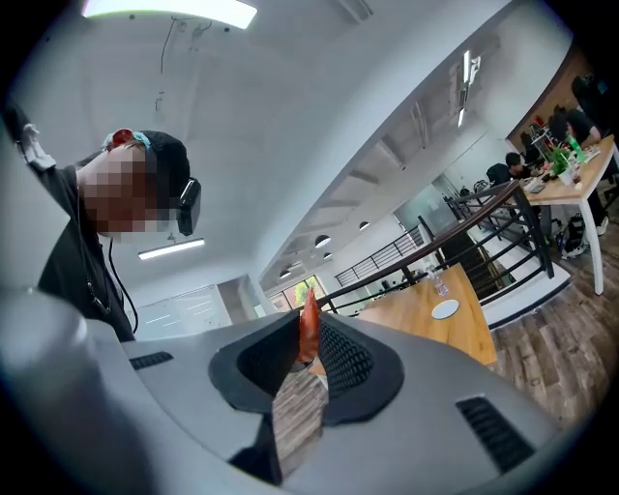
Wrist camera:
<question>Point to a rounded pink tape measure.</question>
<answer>I don't see a rounded pink tape measure.</answer>
<question>Locate a wooden table and estimate the distance from the camera (cm).</question>
<answer>(417, 323), 64 centimeters</answer>
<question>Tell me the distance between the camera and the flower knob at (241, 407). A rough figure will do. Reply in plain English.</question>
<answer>I can't see the flower knob here.</answer>
<question>Give me the range from the camera to the point at (236, 218). A rough figure will do. Reply in plain English.</question>
<answer>From the lens, the point at (236, 218) is about 335 centimeters away.</answer>
